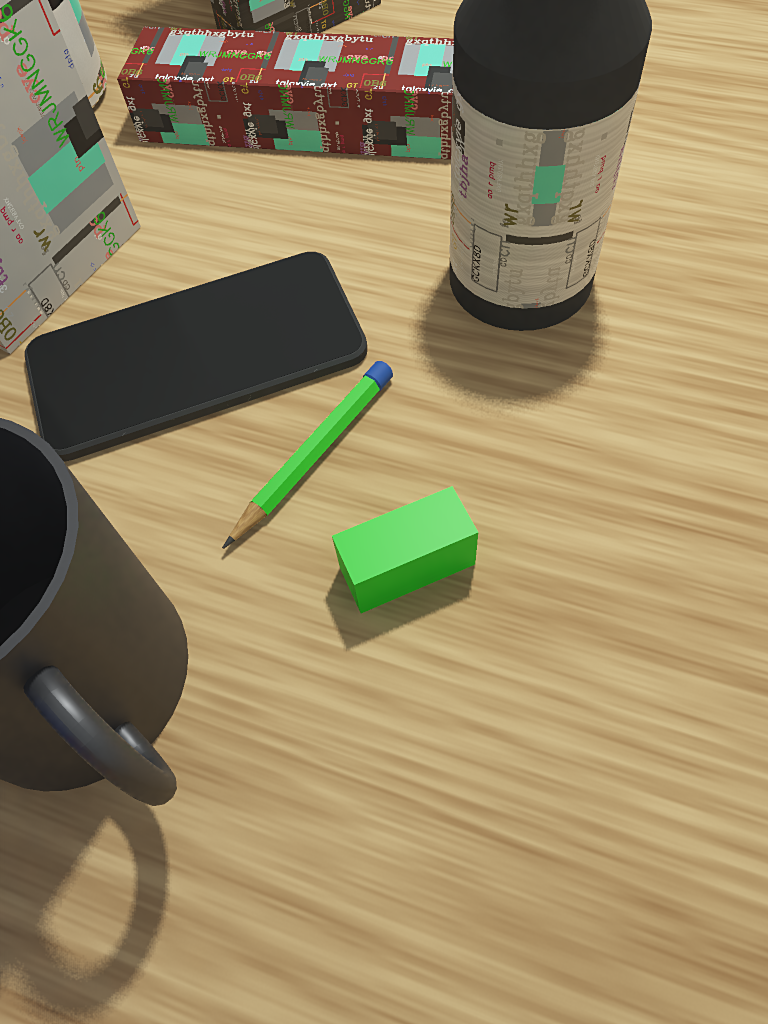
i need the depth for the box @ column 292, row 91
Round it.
Roughly 41 cm

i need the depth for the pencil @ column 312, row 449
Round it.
Roughly 34 cm

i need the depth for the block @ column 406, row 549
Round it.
Roughly 29 cm

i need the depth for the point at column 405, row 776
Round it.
Roughly 28 cm

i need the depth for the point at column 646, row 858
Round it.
Roughly 26 cm

